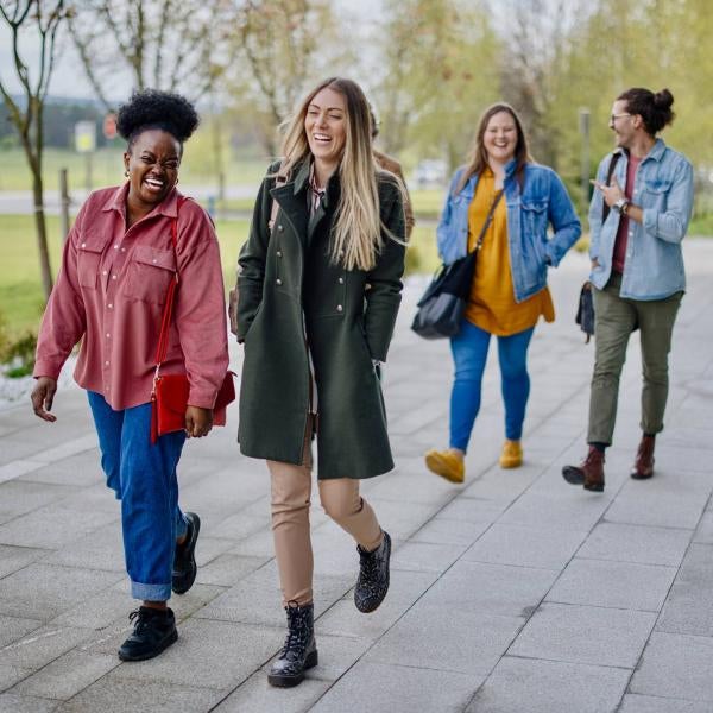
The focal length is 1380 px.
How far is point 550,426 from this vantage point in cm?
838

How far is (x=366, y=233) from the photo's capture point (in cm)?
428

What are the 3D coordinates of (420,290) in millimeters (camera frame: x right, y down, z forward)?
(760, -788, 16469)

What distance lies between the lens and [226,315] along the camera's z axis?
4.60 m

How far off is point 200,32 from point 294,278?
931cm

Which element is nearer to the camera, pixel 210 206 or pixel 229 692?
pixel 229 692

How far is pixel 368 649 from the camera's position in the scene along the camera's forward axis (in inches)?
178

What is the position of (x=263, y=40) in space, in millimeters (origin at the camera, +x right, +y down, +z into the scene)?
(-1139, -3852, 16828)

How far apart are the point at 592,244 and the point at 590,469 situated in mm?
1138

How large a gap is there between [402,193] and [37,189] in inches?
287

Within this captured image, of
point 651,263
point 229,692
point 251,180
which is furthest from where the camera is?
point 251,180

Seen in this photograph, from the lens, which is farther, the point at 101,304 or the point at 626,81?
the point at 626,81

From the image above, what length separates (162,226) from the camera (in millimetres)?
4473

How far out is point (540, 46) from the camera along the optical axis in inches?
1388

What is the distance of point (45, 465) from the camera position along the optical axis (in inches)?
284

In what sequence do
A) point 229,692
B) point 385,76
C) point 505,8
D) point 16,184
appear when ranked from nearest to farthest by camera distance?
point 229,692 → point 385,76 → point 16,184 → point 505,8

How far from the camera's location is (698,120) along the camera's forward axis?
93.5 ft

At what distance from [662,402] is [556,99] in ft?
92.2

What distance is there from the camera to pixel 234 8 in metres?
13.6

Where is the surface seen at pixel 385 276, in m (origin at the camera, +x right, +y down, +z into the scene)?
(0.09, -0.26, 4.41)

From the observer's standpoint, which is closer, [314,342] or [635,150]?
[314,342]

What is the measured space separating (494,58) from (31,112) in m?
25.4

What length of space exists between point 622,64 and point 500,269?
27533mm
